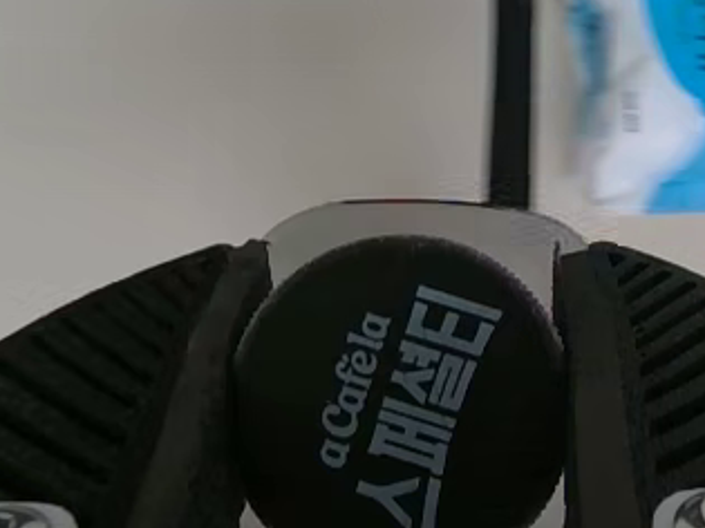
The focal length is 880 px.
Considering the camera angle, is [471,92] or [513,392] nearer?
[513,392]

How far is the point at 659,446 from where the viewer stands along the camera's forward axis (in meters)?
0.078

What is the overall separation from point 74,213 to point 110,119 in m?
0.041

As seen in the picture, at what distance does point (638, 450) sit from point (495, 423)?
0.72 inches

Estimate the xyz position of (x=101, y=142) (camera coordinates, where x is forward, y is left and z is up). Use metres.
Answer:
(0.377, 0.102, 0.051)

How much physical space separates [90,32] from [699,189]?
26.1 cm

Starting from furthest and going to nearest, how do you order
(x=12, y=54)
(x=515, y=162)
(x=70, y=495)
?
(x=12, y=54) → (x=515, y=162) → (x=70, y=495)

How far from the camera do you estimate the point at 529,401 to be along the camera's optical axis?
0.092 metres

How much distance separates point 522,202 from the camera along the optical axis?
352 mm

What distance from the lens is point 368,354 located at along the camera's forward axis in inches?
3.71

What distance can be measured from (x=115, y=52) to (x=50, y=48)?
0.028 metres

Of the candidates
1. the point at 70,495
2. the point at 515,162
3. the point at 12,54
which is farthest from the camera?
the point at 12,54

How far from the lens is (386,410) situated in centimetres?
9.4

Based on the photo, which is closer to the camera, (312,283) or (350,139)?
(312,283)

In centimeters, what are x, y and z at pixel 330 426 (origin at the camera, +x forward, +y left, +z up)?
(9.5, 0.2, -1.7)

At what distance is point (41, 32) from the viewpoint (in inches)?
15.30

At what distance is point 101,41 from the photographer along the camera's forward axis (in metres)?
0.385

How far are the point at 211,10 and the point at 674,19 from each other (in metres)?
0.195

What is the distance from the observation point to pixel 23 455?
0.274 ft

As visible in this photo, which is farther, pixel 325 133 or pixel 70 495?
pixel 325 133

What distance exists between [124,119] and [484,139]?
15.0cm

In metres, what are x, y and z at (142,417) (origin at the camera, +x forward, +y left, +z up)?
(0.088, 0.020, -0.014)

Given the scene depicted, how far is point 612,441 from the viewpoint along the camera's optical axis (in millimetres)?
79
